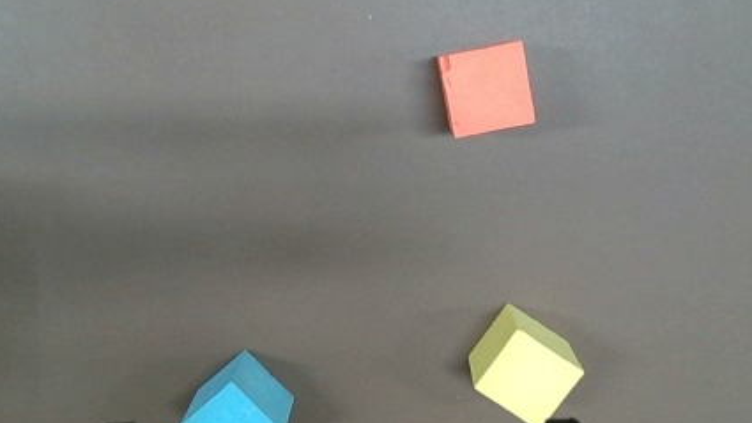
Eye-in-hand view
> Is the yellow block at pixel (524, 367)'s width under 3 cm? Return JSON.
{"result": false}
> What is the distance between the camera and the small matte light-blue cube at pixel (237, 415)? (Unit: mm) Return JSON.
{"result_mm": 536}
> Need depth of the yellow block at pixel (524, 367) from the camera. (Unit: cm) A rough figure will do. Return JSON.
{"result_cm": 52}
